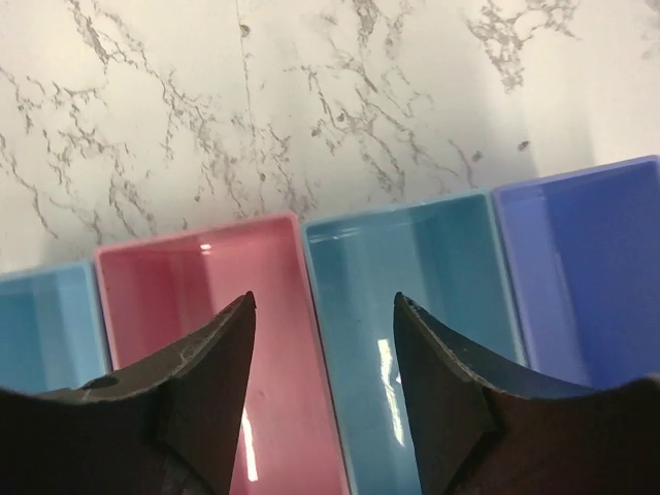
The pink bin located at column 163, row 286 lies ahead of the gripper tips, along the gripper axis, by 3.3 centimetres.
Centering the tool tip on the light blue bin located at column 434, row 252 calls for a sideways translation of 6.0 centimetres to the right.
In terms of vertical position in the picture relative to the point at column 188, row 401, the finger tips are further up.
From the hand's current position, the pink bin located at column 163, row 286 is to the left.
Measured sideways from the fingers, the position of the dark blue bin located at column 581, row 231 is 13.2 centimetres to the right.
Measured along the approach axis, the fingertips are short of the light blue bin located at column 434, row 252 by 5.9 centimetres.
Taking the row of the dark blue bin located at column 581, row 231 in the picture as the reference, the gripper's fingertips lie below it.
